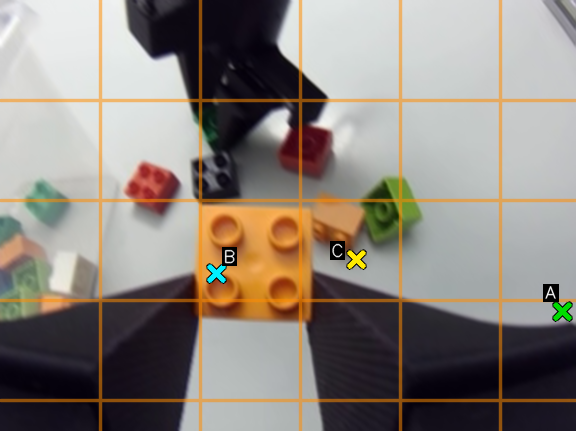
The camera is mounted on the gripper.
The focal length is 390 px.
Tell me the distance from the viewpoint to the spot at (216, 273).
~3.6 in

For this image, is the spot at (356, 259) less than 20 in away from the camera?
yes

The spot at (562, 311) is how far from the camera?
~8.6 in

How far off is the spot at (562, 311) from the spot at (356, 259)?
~6.4 in

